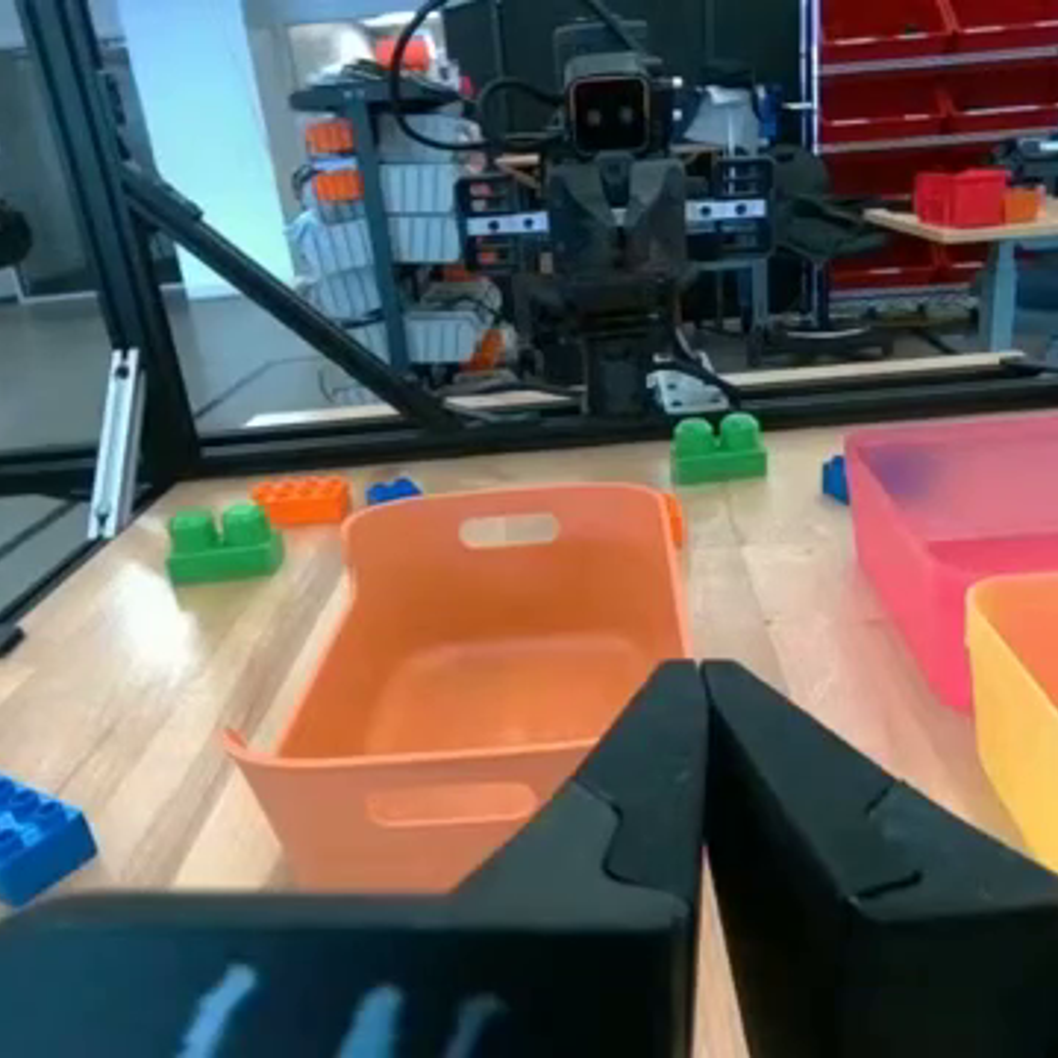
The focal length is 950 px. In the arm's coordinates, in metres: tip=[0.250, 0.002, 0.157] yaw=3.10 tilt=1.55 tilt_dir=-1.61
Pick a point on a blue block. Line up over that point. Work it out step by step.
Blue block: pixel (1, 836)
Where the gripper would land: below the picture
Offset right in the picture ≈ -0.241 m
Offset up in the picture ≈ 0.177 m
Picture right, in the arm's axes = (cos(yaw), sin(yaw)) = (cos(3.10), sin(3.10)) = (-0.999, 0.042)
Picture up, in the arm's axes = (-sin(yaw), cos(yaw)) = (-0.042, -0.999)
Move = offset right × picture right + offset up × picture up = -0.241 × (-0.999, 0.042) + 0.177 × (-0.042, -0.999) = (0.233, -0.187) m
New position = tip + move = (0.250, 0.002) + (0.233, -0.187) = (0.483, -0.185) m
Distance to move = √(0.233² + (-0.187)²) = 0.299 m
Lined up before the move (within 0.02 m)? 0.299 ≥ 0.02, so no
